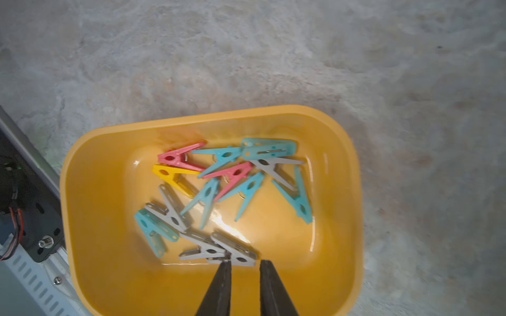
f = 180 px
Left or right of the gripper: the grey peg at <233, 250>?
left
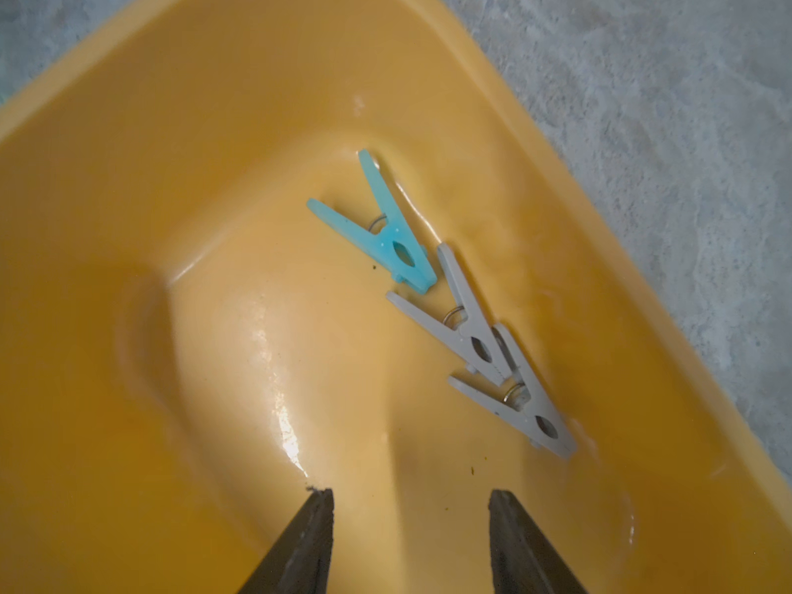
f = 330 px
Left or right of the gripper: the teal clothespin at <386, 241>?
left
